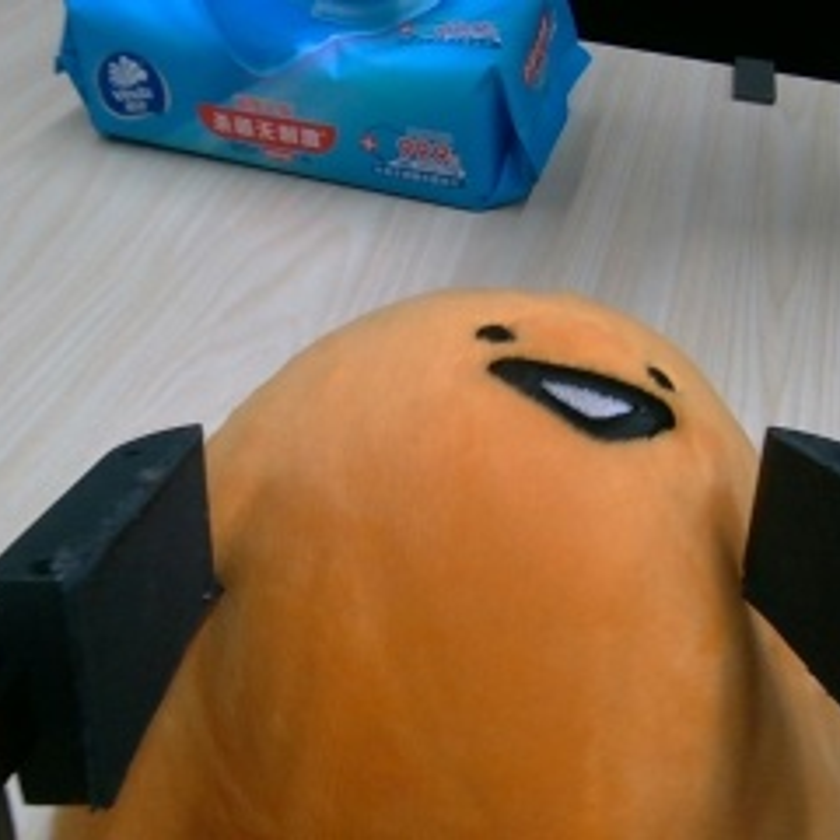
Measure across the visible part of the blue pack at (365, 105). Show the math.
Physical span ≈ 20.9 cm
Edge pixels: (85, 105), (565, 105)
Apparent span = 565 - 85 = 480 px
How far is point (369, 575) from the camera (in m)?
0.084
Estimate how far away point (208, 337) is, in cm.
26.7
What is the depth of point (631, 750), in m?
0.076
